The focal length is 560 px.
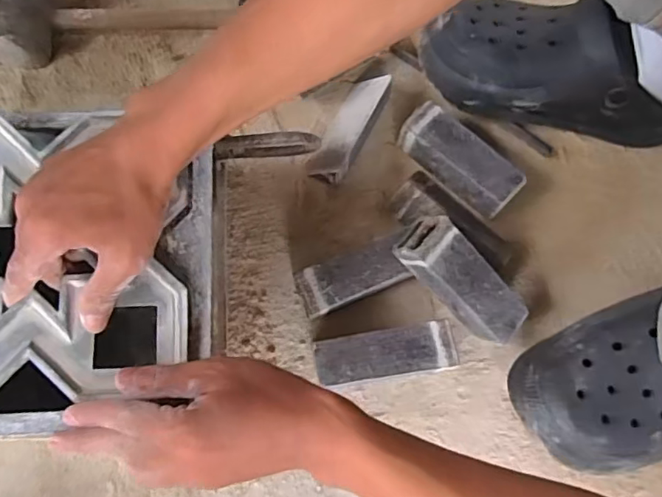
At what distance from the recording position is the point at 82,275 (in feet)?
1.171

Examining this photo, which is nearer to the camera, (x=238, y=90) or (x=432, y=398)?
(x=238, y=90)

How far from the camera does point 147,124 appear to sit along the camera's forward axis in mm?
315

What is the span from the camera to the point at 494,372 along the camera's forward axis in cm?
49.5

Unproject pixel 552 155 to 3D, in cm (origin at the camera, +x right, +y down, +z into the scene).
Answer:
(21.8, -9.2, 57.0)

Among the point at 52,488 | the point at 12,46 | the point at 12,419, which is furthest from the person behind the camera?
the point at 12,46

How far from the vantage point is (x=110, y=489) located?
44.8 centimetres

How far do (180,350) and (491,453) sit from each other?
28.1cm

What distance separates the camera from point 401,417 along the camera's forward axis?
1.582 ft

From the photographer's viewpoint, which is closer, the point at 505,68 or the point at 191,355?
the point at 191,355

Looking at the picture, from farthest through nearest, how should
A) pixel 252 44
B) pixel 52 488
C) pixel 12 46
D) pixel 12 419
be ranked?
pixel 12 46
pixel 52 488
pixel 12 419
pixel 252 44

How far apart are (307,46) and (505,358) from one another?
32.7cm

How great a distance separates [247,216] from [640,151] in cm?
39.9

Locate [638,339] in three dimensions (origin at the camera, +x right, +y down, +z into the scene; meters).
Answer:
(0.232, 0.069, 0.440)

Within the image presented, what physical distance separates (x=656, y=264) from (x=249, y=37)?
0.445 m

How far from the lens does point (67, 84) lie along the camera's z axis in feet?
1.803

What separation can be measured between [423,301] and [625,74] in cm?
26.4

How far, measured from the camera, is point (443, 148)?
0.516 m

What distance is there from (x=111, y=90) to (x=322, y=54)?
329mm

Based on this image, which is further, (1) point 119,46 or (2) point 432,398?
(1) point 119,46

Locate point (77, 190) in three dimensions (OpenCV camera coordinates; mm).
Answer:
(-144, -33, 309)

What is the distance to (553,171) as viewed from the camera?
56.4 cm

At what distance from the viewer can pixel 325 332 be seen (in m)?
0.504
